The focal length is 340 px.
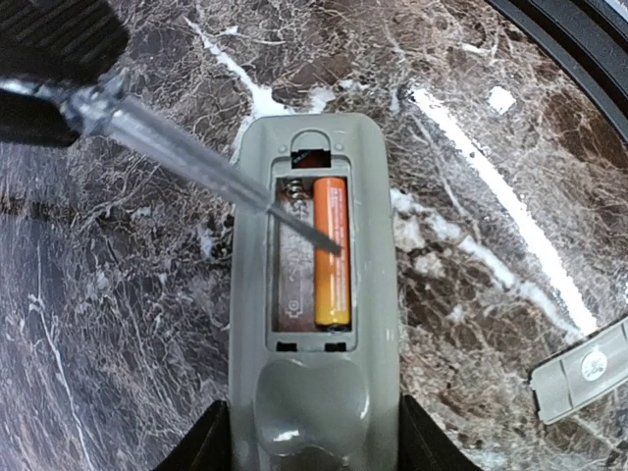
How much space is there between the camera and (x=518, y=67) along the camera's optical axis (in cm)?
10.5

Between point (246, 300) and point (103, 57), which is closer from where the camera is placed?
point (103, 57)

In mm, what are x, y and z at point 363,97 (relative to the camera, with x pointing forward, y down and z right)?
(127, -56, 23)

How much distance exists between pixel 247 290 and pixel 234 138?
0.273 ft

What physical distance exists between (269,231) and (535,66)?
0.407 feet

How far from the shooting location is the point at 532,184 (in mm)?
102

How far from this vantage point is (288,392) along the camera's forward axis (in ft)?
0.258

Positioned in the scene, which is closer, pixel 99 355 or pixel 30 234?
pixel 99 355

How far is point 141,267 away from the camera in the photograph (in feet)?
0.518

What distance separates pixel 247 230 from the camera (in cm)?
9.5

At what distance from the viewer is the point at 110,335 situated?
16.3 centimetres

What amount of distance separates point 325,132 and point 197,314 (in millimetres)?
96

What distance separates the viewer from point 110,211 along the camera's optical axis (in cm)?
17.2

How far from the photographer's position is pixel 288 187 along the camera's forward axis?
3.99 inches

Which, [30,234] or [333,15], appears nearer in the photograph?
[333,15]

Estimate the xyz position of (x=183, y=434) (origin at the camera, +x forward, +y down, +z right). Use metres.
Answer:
(0.140, 0.098, -0.061)

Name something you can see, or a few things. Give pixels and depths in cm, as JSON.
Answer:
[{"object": "battery cover", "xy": [579, 372], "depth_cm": 8.6}, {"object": "remote control", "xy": [315, 392], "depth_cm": 7.8}, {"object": "screwdriver", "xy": [195, 158], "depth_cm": 5.7}, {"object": "table", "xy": [118, 325], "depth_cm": 16.1}]

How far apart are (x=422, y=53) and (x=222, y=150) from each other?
0.321 ft
